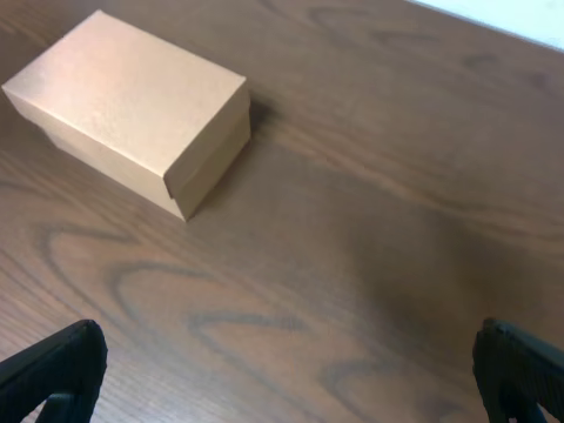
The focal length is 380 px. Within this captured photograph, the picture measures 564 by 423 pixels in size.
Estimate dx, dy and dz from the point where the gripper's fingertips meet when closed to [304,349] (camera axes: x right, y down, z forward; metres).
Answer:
(0.021, 0.097, 0.269)

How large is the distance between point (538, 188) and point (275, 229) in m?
0.317

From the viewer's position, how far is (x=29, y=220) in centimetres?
41.5

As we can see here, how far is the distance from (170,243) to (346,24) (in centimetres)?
41.1

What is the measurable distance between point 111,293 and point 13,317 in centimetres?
9.3

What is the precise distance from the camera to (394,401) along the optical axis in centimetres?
34.5

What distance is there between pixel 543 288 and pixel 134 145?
0.431 m

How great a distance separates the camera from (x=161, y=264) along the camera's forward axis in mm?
397

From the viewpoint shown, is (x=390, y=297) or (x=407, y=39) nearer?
(x=390, y=297)

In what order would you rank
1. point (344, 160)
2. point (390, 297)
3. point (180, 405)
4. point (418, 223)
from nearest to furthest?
point (180, 405), point (390, 297), point (418, 223), point (344, 160)

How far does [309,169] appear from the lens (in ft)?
1.482

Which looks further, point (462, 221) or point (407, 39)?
point (407, 39)

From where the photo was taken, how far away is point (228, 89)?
1.211ft

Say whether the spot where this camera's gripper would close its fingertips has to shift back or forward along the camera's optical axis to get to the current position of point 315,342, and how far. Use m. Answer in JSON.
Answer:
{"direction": "forward", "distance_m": 0.272}

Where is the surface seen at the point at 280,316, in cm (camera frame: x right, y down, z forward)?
(-0.1, 10.4, 37.7)

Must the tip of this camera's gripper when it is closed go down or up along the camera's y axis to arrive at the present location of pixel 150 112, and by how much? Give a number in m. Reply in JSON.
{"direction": "up", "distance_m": 0.127}

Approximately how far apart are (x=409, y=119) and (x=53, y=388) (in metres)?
0.487

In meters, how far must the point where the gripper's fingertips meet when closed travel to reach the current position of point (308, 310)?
0.293

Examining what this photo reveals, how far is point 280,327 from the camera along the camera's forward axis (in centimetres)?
37.2

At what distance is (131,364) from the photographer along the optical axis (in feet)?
1.162

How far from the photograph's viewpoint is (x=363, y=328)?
1.224ft

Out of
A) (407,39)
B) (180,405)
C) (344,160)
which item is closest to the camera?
(180,405)

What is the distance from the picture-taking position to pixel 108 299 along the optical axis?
0.380 m

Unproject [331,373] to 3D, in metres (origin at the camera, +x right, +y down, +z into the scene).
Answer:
(0.047, 0.151, 0.355)

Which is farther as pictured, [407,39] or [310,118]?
[407,39]

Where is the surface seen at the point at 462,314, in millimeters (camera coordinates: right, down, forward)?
(182, 103, 380)

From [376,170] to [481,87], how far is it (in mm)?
211
